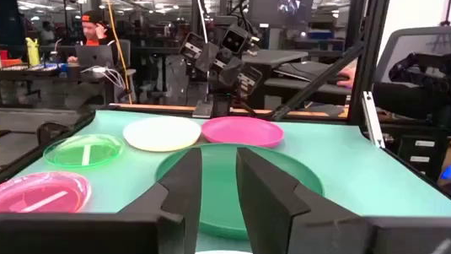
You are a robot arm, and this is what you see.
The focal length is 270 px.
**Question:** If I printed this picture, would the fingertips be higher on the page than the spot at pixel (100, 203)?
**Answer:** yes

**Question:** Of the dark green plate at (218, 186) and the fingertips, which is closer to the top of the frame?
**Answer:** the fingertips

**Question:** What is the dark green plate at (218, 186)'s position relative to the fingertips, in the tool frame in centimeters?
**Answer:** 3.2 centimetres to the right, 21.2 centimetres down and 27.7 centimetres forward

